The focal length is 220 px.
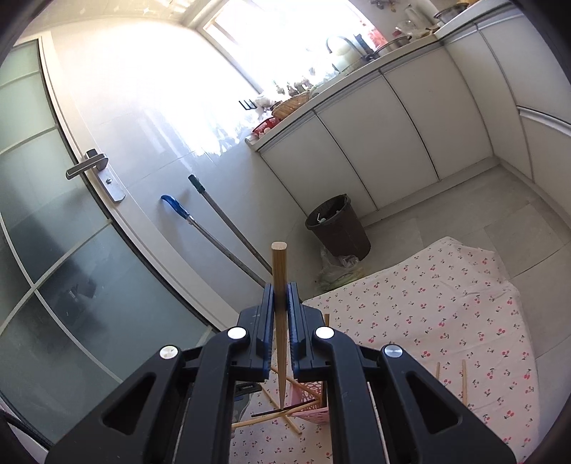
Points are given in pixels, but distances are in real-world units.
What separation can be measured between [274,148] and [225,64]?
1.092 metres

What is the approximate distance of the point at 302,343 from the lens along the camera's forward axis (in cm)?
7.2

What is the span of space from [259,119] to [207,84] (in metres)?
0.460

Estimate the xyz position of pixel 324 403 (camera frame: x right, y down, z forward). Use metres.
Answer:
(0.074, 0.288, 0.293)

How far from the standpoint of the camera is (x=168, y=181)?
69.3 centimetres

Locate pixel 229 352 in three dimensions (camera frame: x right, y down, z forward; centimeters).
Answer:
(-1.8, 4.0, 6.7)

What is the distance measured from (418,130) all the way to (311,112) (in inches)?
21.66

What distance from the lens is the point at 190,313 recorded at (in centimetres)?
49.7

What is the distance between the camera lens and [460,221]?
74.9 cm

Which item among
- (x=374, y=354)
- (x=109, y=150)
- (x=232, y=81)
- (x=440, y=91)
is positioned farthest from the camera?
(x=232, y=81)

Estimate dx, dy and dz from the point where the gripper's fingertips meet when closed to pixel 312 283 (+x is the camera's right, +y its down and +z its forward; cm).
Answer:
(15.7, 21.0, 99.3)

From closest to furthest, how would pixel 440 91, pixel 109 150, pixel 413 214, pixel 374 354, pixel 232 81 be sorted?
pixel 374 354, pixel 109 150, pixel 440 91, pixel 413 214, pixel 232 81

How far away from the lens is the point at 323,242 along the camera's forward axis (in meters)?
1.104

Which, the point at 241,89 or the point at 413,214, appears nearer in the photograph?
the point at 413,214

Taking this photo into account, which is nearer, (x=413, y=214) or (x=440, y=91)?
(x=440, y=91)

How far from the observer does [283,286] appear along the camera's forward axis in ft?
0.357

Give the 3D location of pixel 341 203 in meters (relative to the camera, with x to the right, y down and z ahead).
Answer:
(0.321, -0.178, 1.146)

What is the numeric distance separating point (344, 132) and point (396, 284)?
81.4cm

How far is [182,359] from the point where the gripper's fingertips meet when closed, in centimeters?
7.6

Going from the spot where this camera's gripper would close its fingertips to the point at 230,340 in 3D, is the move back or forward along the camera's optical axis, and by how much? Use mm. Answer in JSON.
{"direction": "back", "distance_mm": 56}

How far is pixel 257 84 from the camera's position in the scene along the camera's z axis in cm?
154.1

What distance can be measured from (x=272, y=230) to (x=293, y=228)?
0.573ft

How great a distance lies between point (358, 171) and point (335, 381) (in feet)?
3.802

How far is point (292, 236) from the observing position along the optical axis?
1151mm

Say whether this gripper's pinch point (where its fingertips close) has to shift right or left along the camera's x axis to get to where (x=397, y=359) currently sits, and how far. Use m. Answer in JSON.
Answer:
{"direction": "right", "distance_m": 0.038}

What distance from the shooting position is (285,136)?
1095 mm

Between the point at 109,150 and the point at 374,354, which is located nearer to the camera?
the point at 374,354
